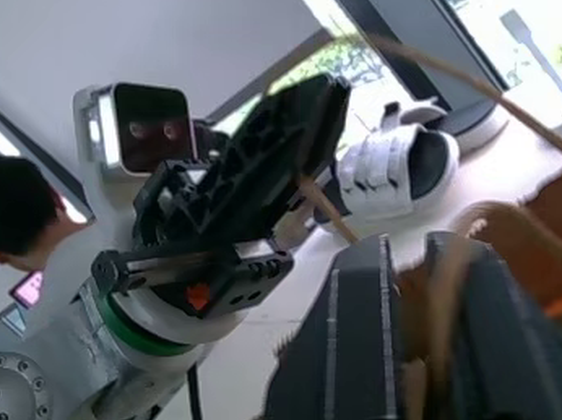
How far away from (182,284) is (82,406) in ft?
0.251

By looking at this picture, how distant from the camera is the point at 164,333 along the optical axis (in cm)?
26.6

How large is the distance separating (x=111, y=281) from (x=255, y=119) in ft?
0.262

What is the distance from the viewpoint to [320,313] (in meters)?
0.077

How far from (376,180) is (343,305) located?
2.114 feet

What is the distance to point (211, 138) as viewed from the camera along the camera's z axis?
30.1 centimetres

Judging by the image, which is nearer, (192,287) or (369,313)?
(369,313)

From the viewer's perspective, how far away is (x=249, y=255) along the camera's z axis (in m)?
0.240

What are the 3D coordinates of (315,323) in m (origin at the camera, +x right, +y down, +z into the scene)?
(0.004, 0.013, 0.076)

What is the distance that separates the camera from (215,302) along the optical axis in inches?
9.85

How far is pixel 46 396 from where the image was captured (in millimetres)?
282

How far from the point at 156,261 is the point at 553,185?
141mm

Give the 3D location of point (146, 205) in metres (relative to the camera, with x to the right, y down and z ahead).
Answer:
(-0.052, -0.002, 0.259)

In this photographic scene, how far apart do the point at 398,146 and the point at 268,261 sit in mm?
484

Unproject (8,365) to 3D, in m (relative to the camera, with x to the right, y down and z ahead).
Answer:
(-0.115, 0.066, 0.288)

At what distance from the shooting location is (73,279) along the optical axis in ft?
0.966

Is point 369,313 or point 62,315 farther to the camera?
point 62,315

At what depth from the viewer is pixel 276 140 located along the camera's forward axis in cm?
22.3

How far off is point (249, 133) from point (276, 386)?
161 millimetres

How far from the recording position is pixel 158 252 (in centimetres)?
24.2
